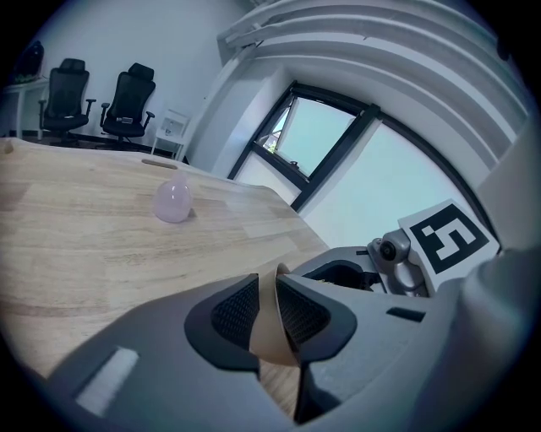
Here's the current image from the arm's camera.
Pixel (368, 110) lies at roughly 698 mm from the camera.
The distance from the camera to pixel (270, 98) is 1110 mm.
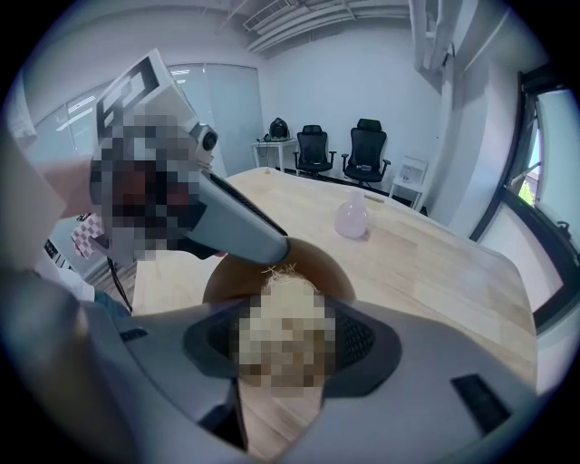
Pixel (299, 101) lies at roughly 1957 mm from the camera.
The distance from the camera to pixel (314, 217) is 366 mm.
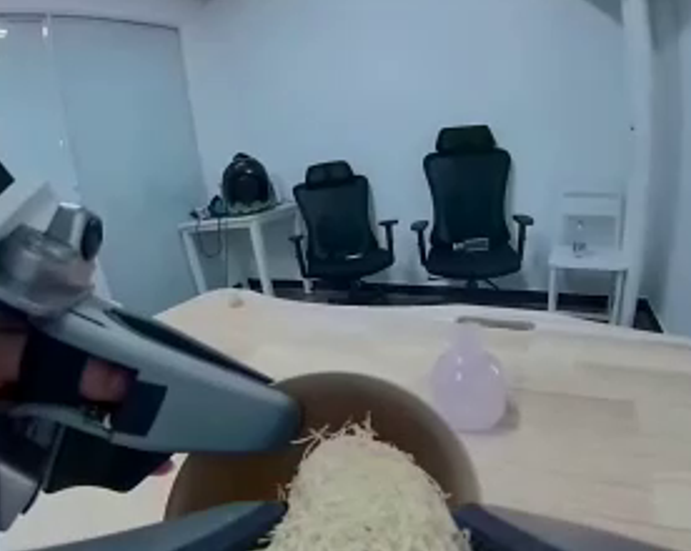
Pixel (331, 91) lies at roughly 2562 mm from the camera.
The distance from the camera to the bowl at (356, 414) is 154 mm.
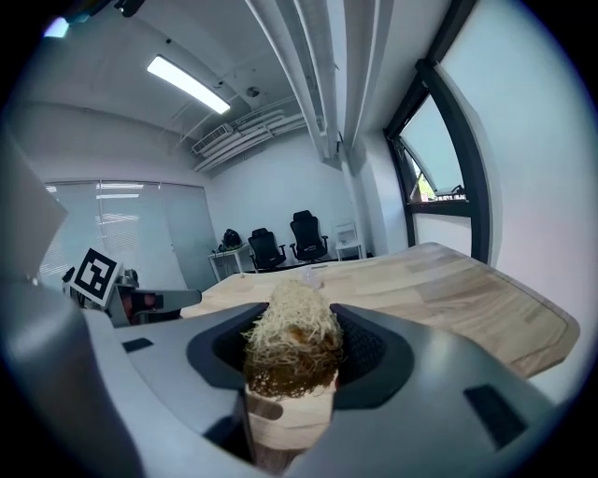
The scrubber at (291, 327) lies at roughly 76 mm from the camera.
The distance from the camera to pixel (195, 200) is 2749 mm.
